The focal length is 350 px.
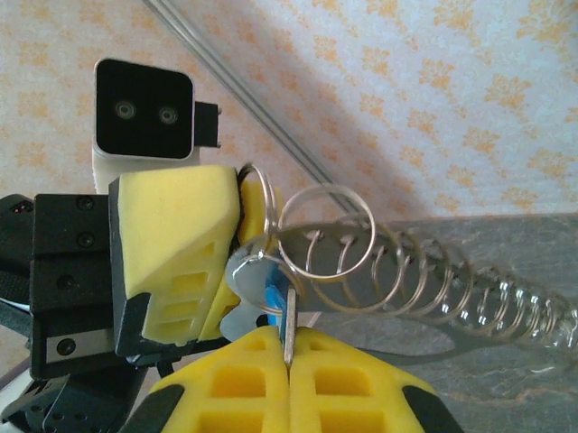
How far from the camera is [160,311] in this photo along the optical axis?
97 millimetres

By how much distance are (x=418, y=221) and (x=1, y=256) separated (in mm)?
739

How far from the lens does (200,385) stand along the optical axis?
6.4 cm

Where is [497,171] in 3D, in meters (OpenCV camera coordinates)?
(0.324, -0.066, 0.555)

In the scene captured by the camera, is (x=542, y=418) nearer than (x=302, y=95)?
Yes

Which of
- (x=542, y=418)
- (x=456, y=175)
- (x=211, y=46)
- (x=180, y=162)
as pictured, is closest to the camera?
(x=180, y=162)

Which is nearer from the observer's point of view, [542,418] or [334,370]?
[334,370]

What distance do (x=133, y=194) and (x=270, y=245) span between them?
3.9 cm

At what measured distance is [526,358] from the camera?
42.3cm

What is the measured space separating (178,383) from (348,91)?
627mm

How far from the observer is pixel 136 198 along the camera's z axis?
0.301 ft

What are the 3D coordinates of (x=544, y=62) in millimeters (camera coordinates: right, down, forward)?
(283, -170, 393)

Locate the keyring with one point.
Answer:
(330, 188)

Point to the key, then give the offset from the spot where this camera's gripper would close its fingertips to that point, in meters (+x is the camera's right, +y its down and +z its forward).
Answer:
(273, 296), offset (-0.006, -0.012, 0.006)

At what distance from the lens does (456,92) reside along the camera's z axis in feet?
1.615

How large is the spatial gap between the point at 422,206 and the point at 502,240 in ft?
0.659

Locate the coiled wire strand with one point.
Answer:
(433, 275)

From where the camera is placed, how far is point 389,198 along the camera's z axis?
2.684 feet

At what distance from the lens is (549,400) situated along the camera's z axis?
14.92 inches

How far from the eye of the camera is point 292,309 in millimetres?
86
